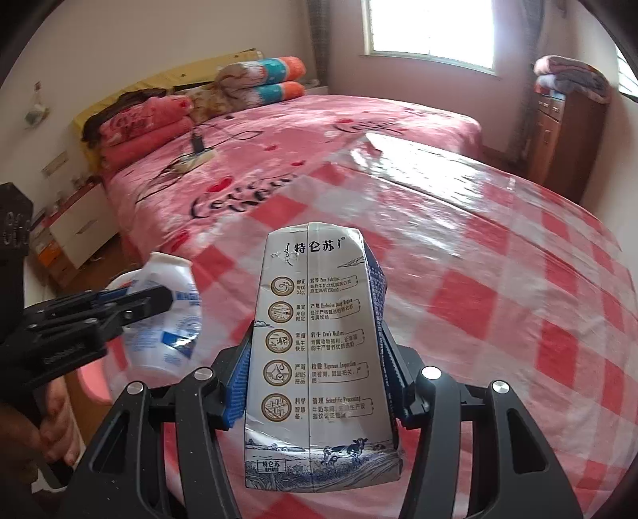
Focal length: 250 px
closest between the flattened white milk carton located at (x=314, y=351) and the spot at pixel (x=348, y=266) - the flattened white milk carton located at (x=314, y=351)
nearer to lens (the spot at pixel (x=455, y=341) / the spot at pixel (x=388, y=75)) - the spot at pixel (x=455, y=341)
distance the flattened white milk carton located at (x=314, y=351) to the spot at pixel (x=444, y=432) - 60 mm
range to the spot at pixel (x=249, y=91) - 1483 mm
